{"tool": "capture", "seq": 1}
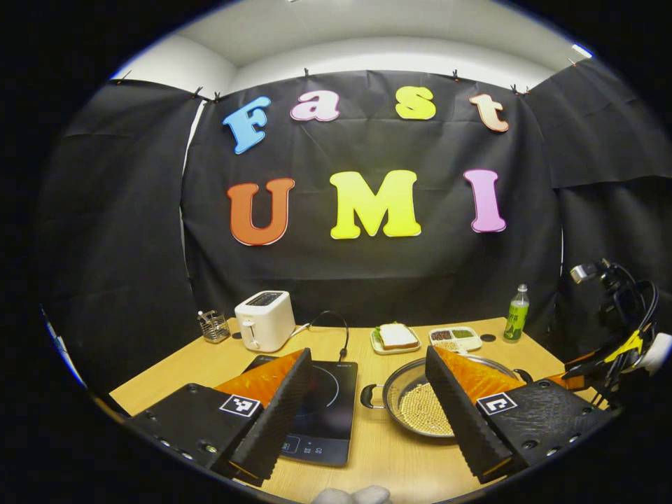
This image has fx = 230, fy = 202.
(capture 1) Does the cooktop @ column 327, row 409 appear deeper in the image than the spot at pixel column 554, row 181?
no
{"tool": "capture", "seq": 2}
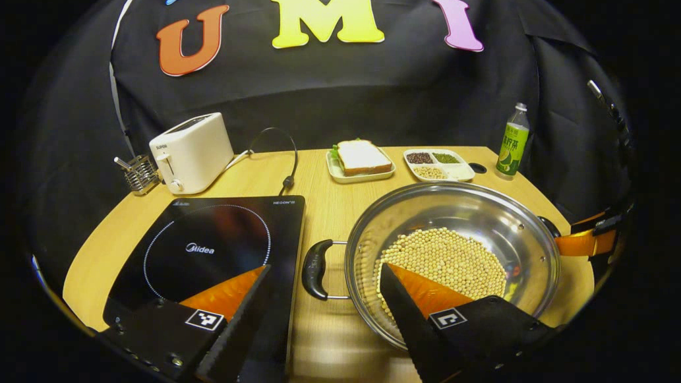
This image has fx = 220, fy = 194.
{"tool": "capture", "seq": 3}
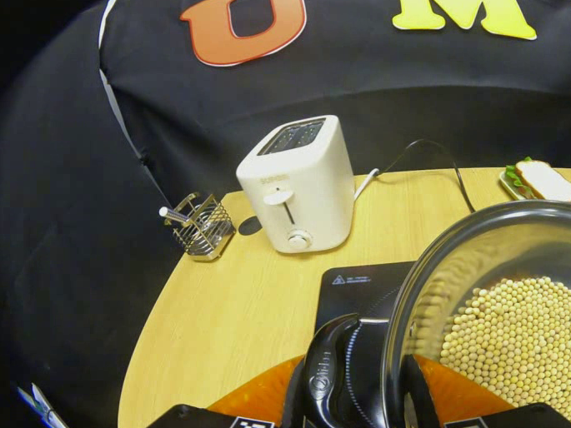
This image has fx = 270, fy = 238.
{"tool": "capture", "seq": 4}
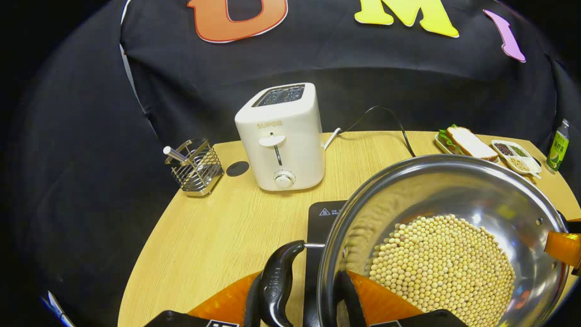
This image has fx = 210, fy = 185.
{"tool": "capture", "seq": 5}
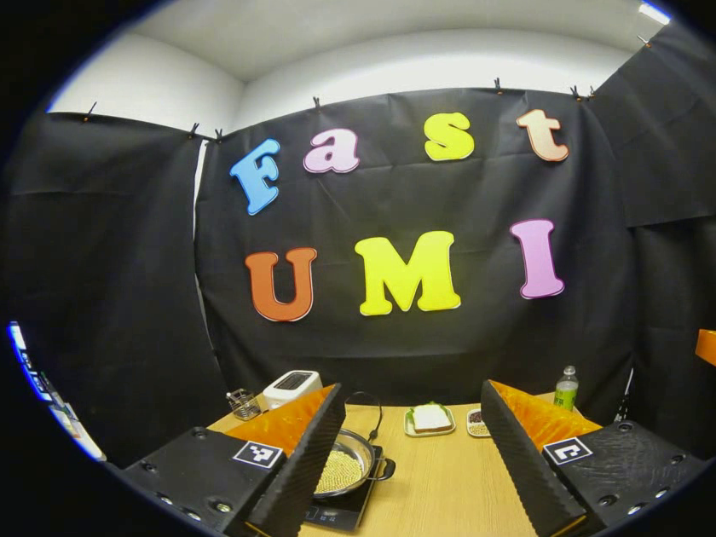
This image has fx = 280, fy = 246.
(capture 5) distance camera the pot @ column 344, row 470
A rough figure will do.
The z-distance from the camera to the pot @ column 344, row 470 is 45 centimetres.
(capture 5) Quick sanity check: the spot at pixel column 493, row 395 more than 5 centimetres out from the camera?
yes
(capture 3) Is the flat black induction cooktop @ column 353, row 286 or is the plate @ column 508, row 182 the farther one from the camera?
From the camera's viewpoint, the farther of the flat black induction cooktop @ column 353, row 286 and the plate @ column 508, row 182 is the plate.
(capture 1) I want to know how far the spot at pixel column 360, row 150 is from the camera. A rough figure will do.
From the lens, the spot at pixel column 360, row 150 is about 83 centimetres away.
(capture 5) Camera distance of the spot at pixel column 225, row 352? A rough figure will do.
Relative to the camera, the spot at pixel column 225, row 352 sits at a depth of 108 centimetres.
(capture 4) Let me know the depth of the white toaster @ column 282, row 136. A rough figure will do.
The white toaster @ column 282, row 136 lies at roughly 28 centimetres from the camera.
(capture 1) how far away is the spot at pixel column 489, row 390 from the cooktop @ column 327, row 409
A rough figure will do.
The distance of the cooktop @ column 327, row 409 from the spot at pixel column 489, row 390 is about 37 centimetres.
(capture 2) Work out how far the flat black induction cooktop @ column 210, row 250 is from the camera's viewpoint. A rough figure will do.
From the lens, the flat black induction cooktop @ column 210, row 250 is about 23 centimetres away.
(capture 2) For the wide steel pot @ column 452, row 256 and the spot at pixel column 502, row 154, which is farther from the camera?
For the wide steel pot @ column 452, row 256 versus the spot at pixel column 502, row 154, the deeper object is the spot at pixel column 502, row 154.
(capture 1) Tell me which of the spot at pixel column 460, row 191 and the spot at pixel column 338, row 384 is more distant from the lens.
Depth comparison of the spot at pixel column 460, row 191 and the spot at pixel column 338, row 384: the farther is the spot at pixel column 460, row 191.
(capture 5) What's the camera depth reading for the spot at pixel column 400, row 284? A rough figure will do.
Seen from the camera, the spot at pixel column 400, row 284 lies at a depth of 93 centimetres.
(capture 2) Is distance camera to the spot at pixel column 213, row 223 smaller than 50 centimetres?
yes
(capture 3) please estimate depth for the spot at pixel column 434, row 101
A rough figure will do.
The spot at pixel column 434, row 101 lies at roughly 46 centimetres from the camera.
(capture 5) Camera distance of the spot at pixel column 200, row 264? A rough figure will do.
The spot at pixel column 200, row 264 has a depth from the camera of 111 centimetres.
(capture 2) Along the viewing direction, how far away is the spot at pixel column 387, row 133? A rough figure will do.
The scene depth at the spot at pixel column 387, row 133 is 67 centimetres.
